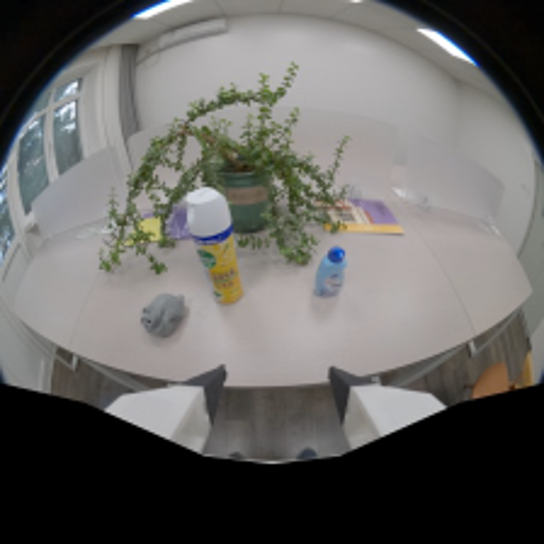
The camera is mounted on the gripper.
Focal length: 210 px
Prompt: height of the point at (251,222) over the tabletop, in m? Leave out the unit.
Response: 0.042

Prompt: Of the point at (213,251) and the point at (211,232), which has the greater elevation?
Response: point at (211,232)

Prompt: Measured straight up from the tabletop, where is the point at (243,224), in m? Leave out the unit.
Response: 0.036

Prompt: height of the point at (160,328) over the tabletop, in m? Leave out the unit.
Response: 0.031

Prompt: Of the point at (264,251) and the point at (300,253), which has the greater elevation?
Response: point at (300,253)

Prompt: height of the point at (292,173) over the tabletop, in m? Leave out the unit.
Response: 0.147

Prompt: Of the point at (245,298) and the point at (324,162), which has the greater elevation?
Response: point at (324,162)

